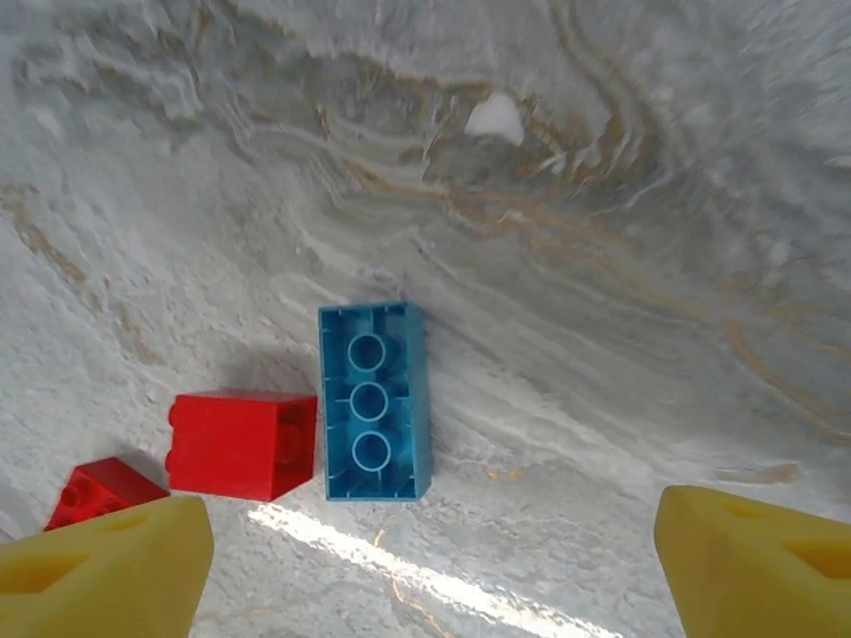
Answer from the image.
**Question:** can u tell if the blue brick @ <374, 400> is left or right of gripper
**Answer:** Left for the blue brick @ <374, 400>.

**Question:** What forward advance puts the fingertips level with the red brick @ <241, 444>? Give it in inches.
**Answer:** That'd be 2.6 inches.

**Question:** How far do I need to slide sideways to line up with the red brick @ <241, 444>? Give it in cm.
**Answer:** 6.1 centimeters left, approximately.

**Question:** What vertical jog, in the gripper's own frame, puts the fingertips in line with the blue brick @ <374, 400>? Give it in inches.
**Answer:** Move the gripper 1.1 inches down.

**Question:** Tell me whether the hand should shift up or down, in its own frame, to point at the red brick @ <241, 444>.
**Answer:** Move down.

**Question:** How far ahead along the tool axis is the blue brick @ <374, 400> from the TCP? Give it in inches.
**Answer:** 3.0 inches or so.

